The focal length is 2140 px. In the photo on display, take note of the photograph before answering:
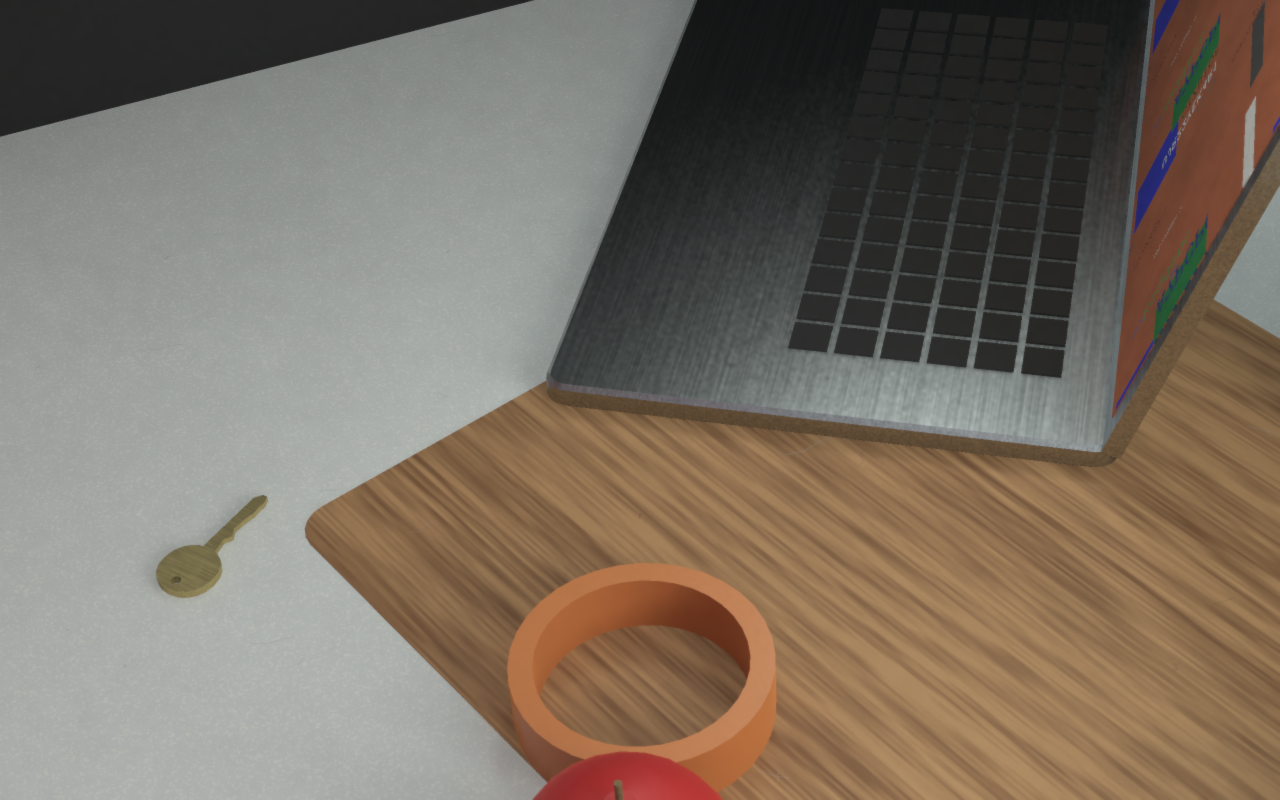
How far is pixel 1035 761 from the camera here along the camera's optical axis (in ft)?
2.40

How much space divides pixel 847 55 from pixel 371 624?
0.40 meters

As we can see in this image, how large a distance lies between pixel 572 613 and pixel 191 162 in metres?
0.37

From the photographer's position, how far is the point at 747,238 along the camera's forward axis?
0.94 metres

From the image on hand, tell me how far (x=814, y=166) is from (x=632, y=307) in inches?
4.97

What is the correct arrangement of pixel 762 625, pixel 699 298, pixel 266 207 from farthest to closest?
pixel 266 207 > pixel 699 298 > pixel 762 625

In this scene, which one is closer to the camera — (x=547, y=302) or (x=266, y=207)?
(x=547, y=302)

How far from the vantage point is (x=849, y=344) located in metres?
0.88

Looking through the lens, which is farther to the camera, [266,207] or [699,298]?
[266,207]

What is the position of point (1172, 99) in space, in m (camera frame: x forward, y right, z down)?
(0.920, 0.229, -0.129)

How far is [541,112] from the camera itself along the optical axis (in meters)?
1.04

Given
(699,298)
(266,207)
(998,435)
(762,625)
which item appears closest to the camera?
(762,625)

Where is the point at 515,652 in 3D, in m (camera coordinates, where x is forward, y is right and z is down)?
(0.750, -0.044, 0.088)

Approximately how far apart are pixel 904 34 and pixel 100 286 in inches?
15.88

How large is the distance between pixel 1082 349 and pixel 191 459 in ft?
1.20

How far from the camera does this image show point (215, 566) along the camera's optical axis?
0.82 metres

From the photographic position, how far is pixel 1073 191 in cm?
94.8

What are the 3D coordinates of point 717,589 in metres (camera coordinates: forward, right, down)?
(0.767, 0.028, 0.068)

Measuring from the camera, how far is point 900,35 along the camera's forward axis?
1.05m

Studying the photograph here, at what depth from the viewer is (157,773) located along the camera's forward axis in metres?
0.75

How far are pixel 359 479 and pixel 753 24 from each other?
0.35 m

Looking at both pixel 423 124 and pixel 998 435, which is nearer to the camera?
pixel 998 435

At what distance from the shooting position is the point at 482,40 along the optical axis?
1092mm
